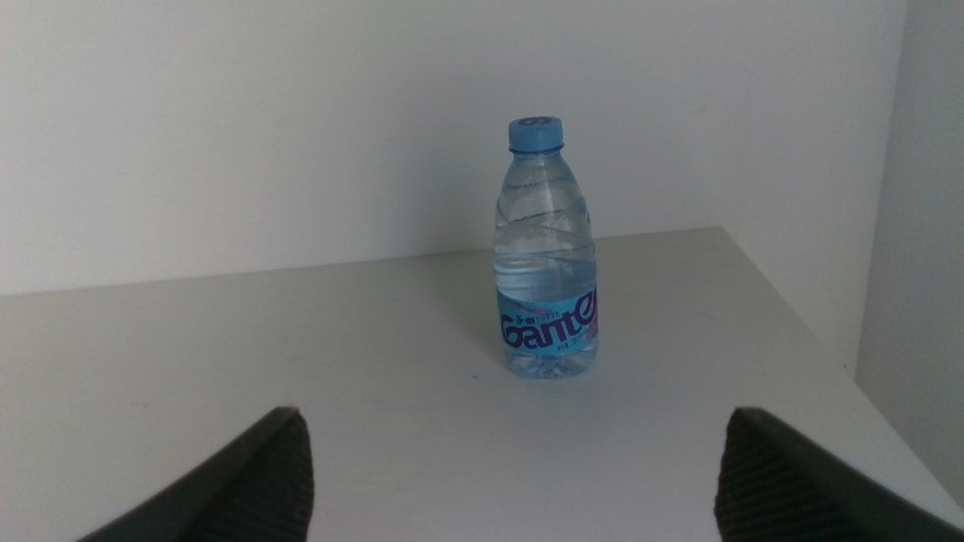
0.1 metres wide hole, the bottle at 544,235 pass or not yes
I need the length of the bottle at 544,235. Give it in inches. ~6.4 inches
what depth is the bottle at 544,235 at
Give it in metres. ~0.402 metres
